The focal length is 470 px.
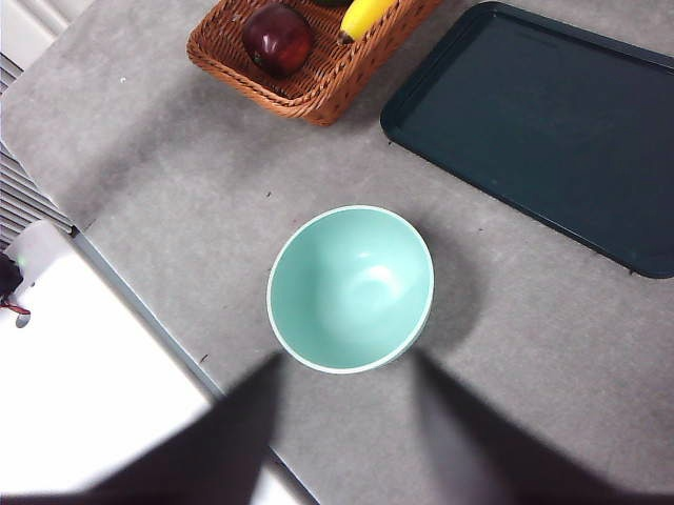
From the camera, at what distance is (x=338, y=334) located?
1.203ft

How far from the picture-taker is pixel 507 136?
386 millimetres

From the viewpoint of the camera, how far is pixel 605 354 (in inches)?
12.01

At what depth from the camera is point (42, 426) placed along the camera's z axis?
425mm

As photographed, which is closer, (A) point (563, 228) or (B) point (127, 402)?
(A) point (563, 228)

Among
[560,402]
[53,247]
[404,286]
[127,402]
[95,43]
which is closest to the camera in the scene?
[560,402]

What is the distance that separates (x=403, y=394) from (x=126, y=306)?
27.7cm

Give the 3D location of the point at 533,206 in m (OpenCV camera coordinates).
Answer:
(0.140, -0.033, 0.355)

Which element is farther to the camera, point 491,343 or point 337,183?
point 337,183

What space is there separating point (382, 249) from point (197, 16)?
424 millimetres

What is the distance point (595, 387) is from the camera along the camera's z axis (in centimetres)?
29.9

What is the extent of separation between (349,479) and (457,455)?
27.3cm

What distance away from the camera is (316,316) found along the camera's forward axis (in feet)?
1.229

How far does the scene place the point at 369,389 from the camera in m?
0.346

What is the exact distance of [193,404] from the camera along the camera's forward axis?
38.6 centimetres

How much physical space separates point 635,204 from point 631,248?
3.5 centimetres

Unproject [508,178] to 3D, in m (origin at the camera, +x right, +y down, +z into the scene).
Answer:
(0.127, -0.057, 0.371)

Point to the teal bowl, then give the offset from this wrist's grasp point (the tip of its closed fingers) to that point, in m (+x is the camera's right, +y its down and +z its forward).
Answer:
(351,288), offset (0.004, 0.001, 0.258)
